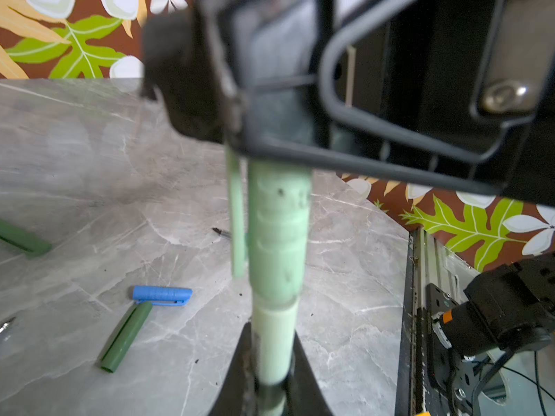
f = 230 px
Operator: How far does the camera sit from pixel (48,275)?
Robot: It's about 21.5 cm away.
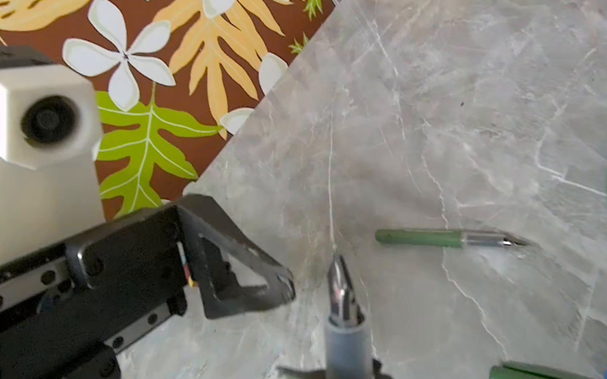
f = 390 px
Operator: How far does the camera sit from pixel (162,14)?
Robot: It's about 62.2 cm away.
